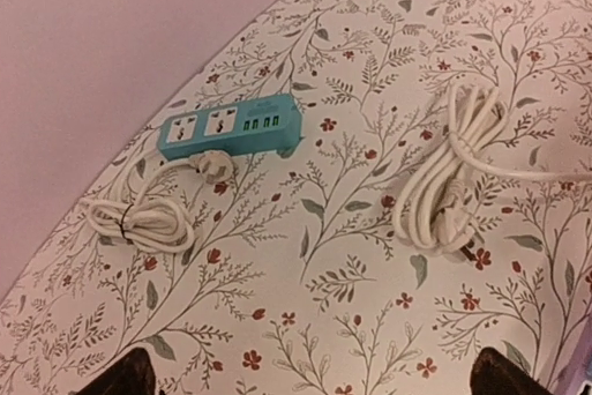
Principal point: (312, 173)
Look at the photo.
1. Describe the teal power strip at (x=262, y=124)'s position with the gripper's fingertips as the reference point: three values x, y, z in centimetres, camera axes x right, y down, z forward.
(-4.9, -10.1, 29.1)
